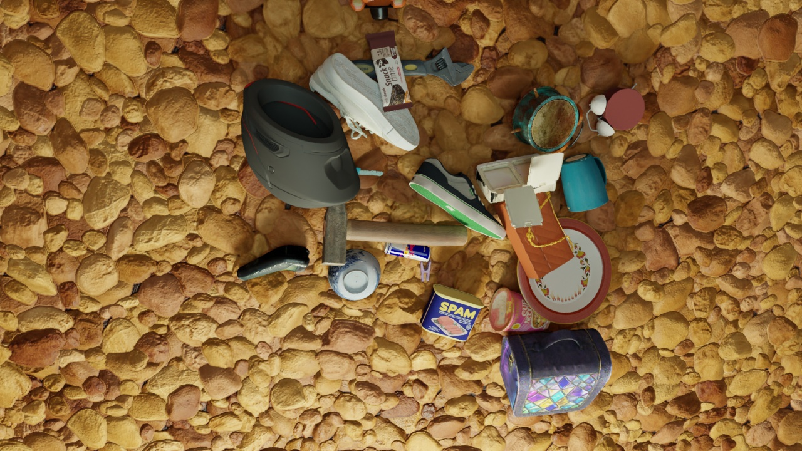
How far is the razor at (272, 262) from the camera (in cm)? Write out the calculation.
Edges: (237, 271), (309, 258)
Physical span parallel to the image plane ≈ 14.9 cm
Apparent span = √((309 - 237)² + (271 - 258)²) = 73 px
Focal length ≈ 570 px
Depth = focal length · physical span / apparent span = 570 · 14.9 / 73 = 116.3 cm
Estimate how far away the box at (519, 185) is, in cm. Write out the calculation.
Edges: (476, 168), (561, 168)
Physical span parallel to the image plane ≈ 16.1 cm
Apparent span = 561 - 476 = 85 px
Depth = focal length · physical span / apparent span = 570 · 16.1 / 85 = 108.0 cm
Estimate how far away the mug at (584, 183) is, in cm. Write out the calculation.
Edges: (584, 153), (584, 211)
Physical span parallel to the image plane ≈ 12.0 cm
Apparent span = 211 - 153 = 58 px
Depth = focal length · physical span / apparent span = 570 · 12.0 / 58 = 117.9 cm
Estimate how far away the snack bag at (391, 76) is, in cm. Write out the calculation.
Edges: (379, 32), (398, 110)
Physical span parallel to the image plane ≈ 14.9 cm
Apparent span = √((398 - 379)² + (110 - 32)²) = 80 px
Depth = focal length · physical span / apparent span = 570 · 14.9 / 80 = 106.2 cm
